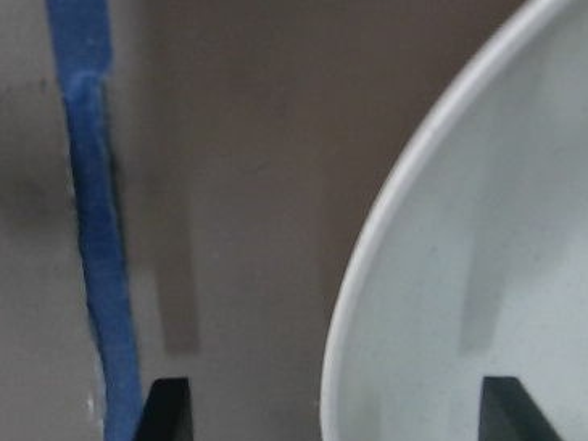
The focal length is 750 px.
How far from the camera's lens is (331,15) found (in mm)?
132

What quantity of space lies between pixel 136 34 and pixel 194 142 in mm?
22

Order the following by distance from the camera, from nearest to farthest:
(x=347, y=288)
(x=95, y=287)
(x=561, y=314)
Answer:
(x=347, y=288) → (x=95, y=287) → (x=561, y=314)

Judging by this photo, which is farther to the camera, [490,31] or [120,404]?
[120,404]

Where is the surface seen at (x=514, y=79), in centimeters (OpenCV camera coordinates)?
(4.1, -2.7, 14.3)

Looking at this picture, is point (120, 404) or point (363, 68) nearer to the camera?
point (363, 68)

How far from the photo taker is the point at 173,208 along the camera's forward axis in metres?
0.146

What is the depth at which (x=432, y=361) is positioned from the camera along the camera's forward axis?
0.171 metres

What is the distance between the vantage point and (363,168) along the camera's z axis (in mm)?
148

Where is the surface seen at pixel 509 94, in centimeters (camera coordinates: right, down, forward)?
(4.1, -2.4, 14.4)

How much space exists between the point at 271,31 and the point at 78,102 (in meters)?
0.036

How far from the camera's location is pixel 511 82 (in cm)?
14.3

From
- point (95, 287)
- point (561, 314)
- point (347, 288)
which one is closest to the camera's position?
point (347, 288)

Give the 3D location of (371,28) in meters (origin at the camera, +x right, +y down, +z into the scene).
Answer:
(0.014, -0.034, 0.135)

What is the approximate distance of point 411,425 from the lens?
171 millimetres

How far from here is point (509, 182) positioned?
15.5cm

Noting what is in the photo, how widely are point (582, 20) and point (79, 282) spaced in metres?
0.108

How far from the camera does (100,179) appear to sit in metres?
0.140

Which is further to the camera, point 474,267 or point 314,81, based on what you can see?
point 474,267

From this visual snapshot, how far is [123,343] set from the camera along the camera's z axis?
6.28 inches

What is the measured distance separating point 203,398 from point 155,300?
29 millimetres

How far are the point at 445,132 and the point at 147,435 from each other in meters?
0.069
